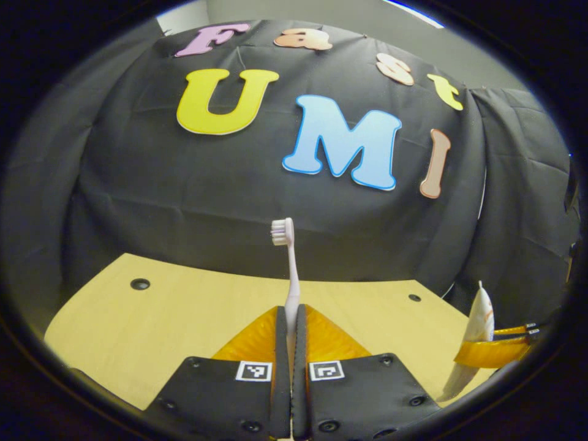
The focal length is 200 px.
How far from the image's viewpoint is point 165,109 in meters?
0.463

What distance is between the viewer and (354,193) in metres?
0.614

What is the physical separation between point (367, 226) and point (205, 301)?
0.559m

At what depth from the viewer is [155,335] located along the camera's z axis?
22.9 centimetres

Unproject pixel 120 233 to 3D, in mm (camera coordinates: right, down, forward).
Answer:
(-664, 53, 530)

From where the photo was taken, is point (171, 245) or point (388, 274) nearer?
point (171, 245)

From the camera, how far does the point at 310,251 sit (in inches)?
24.90

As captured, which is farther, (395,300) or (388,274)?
(388,274)

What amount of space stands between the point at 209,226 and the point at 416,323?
71.5 cm

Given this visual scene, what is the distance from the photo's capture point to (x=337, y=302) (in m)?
0.514

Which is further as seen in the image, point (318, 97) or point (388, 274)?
point (388, 274)

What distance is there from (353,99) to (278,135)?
0.314 metres

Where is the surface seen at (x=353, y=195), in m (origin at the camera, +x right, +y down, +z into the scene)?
(0.193, -0.092, 0.614)

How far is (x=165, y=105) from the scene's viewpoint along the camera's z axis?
45.9 centimetres

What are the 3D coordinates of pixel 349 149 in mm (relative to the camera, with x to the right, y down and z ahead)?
(180, -259, 578)

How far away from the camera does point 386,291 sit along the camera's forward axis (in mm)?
616

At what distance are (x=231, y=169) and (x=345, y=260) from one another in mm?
506

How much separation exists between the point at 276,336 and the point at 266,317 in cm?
2.6

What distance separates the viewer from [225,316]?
360 millimetres

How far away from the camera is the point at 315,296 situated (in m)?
0.532

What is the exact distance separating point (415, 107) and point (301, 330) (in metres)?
0.909
